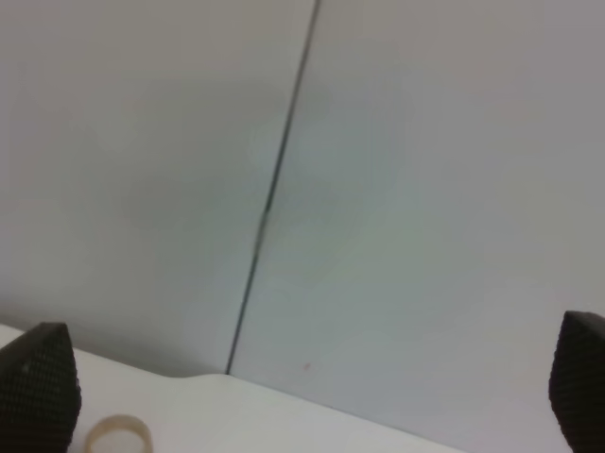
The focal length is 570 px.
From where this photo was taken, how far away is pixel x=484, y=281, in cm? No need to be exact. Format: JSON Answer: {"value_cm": 43}
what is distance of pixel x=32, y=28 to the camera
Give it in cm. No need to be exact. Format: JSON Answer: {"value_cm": 39}
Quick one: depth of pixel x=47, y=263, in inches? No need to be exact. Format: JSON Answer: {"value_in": 20}
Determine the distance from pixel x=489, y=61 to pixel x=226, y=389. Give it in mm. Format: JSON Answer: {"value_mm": 370}
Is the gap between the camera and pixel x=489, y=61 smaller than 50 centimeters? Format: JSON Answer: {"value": true}
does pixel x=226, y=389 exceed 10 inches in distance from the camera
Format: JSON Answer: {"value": true}
